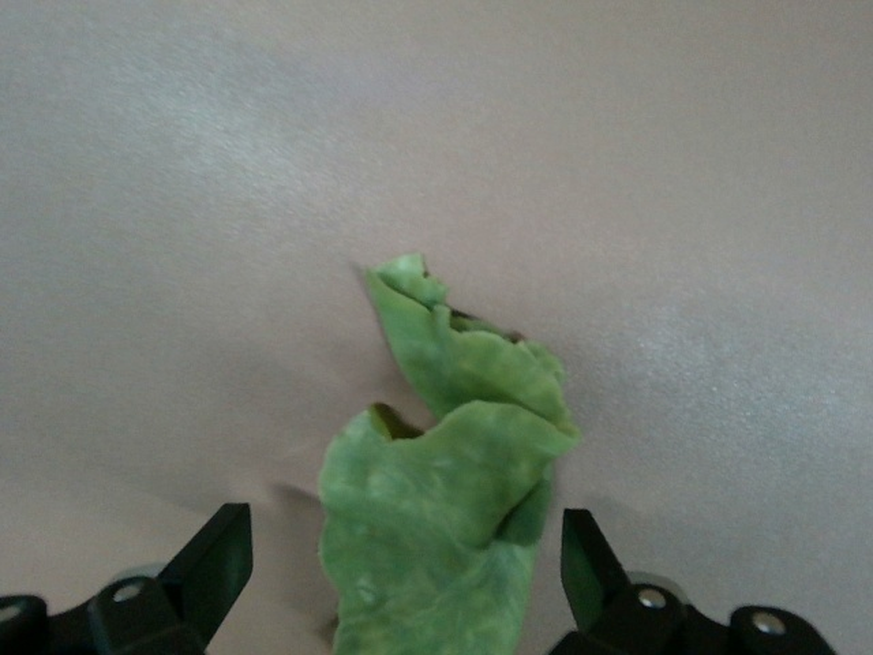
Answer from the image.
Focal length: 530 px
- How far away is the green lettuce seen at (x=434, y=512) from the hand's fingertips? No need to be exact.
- About 2 centimeters.
